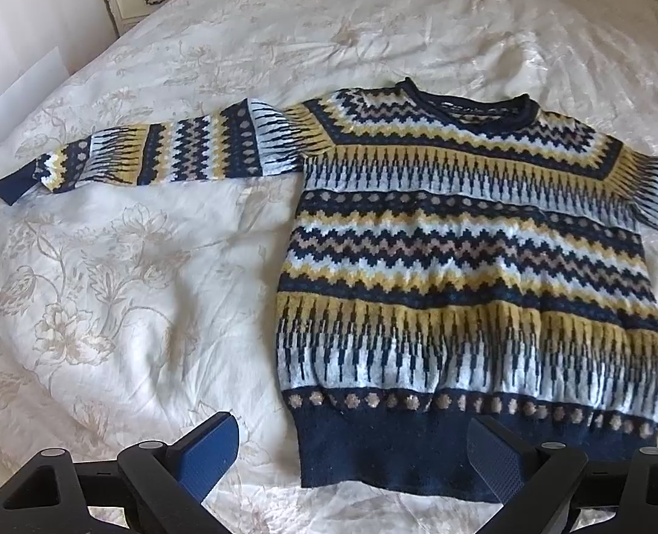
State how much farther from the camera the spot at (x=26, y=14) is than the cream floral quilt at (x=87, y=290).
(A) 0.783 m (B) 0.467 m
(A) 0.783 m
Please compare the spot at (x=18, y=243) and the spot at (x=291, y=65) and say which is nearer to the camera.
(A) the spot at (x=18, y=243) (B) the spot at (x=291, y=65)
(A) the spot at (x=18, y=243)
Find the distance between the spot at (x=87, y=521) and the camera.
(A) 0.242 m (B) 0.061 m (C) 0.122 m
(B) 0.061 m
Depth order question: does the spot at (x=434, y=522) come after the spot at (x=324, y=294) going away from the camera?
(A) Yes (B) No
(B) No
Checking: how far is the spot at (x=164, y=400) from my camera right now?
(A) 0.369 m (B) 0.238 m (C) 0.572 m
(A) 0.369 m
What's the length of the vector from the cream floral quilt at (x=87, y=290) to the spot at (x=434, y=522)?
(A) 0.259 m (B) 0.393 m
(B) 0.393 m
